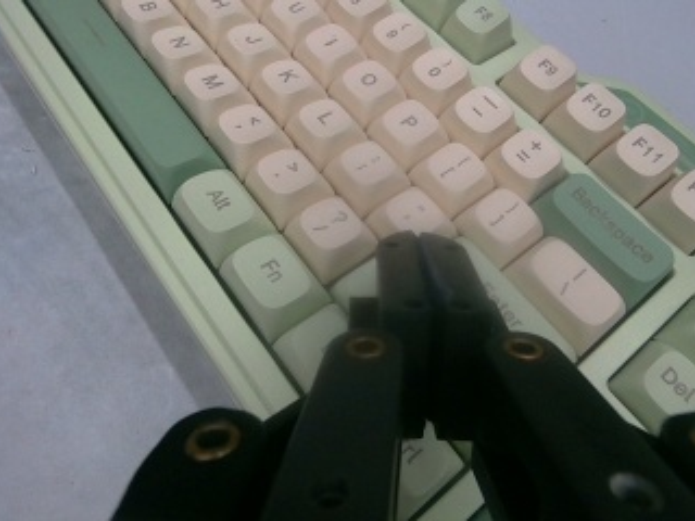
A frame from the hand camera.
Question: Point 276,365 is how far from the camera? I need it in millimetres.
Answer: 106

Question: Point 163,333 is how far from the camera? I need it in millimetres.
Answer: 129

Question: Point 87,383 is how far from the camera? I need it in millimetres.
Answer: 122

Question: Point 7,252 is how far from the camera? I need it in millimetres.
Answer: 137

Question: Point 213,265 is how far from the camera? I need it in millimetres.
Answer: 117

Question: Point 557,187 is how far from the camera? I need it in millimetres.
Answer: 121

